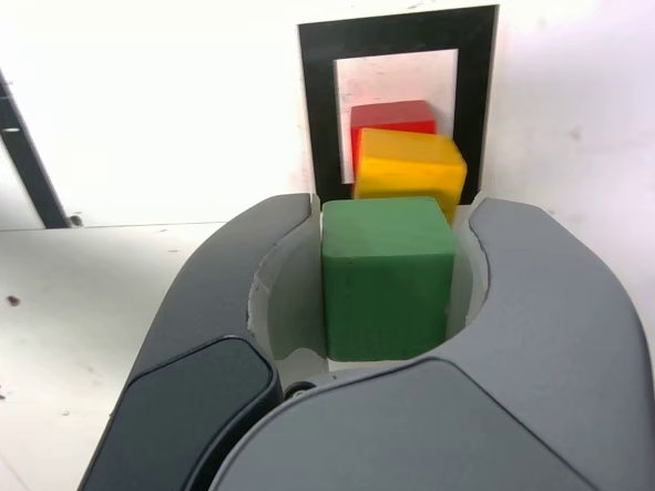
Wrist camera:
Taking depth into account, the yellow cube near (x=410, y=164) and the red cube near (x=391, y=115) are 5.6 centimeters apart.
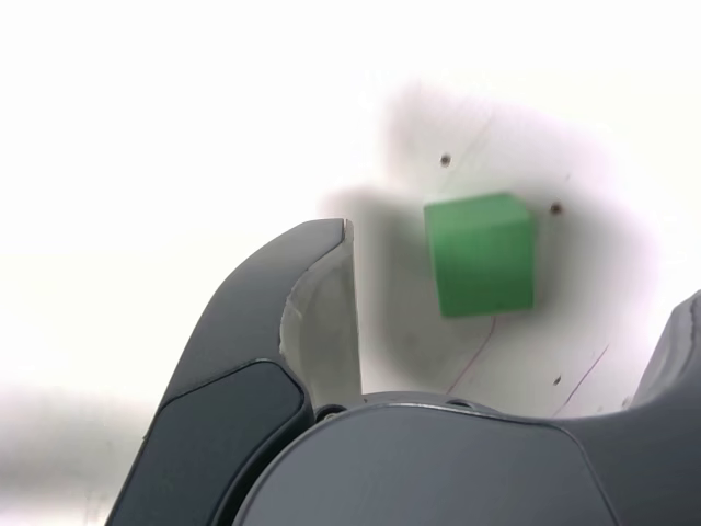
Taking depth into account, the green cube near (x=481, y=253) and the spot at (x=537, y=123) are 6.5 centimeters apart.
